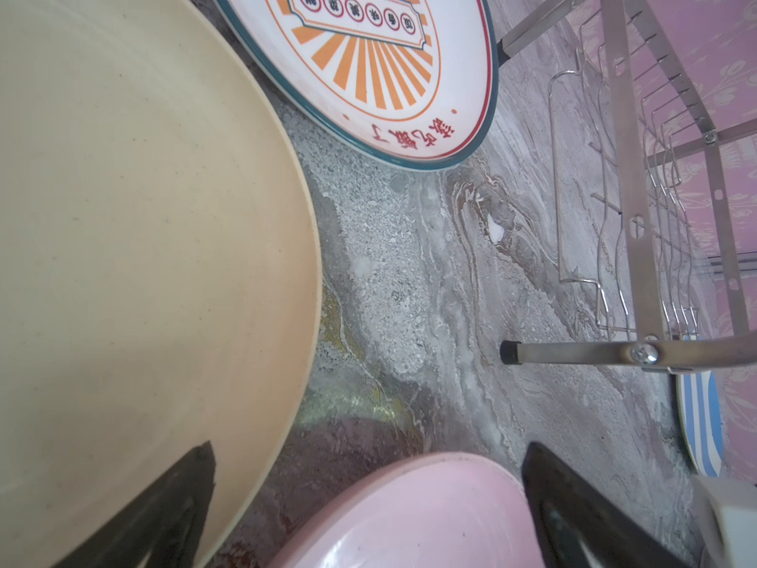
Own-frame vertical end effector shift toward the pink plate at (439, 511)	Down
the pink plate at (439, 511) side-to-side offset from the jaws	Right 35 mm
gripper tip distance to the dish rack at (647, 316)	171 mm
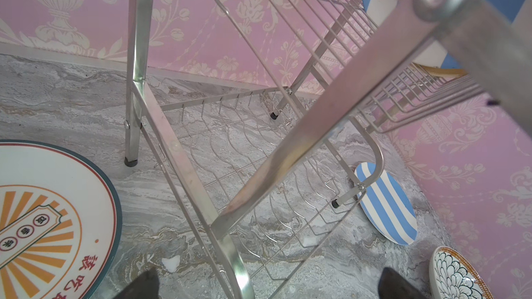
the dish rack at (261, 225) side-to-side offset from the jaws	Left 12 mm
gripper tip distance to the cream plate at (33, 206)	292 mm
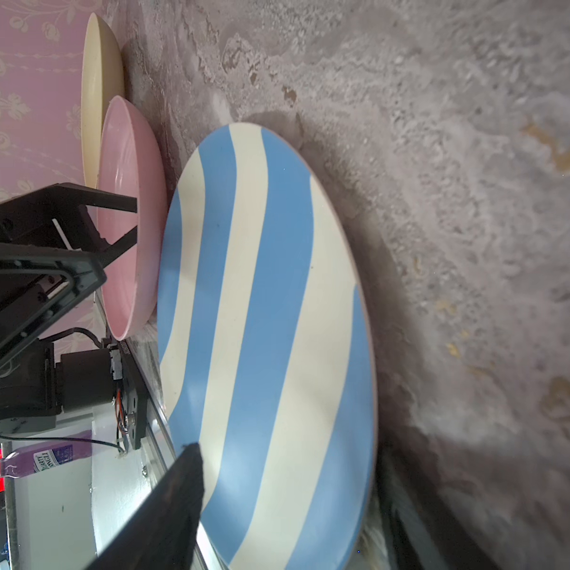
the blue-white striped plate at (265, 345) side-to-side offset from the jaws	Left 10 mm
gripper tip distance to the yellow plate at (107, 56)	398 mm
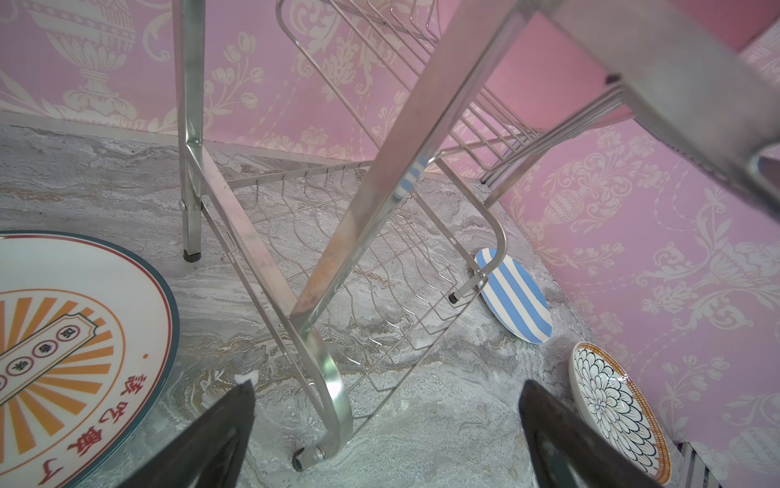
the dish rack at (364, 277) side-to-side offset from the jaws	Left 34 mm
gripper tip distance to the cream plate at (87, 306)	292 mm
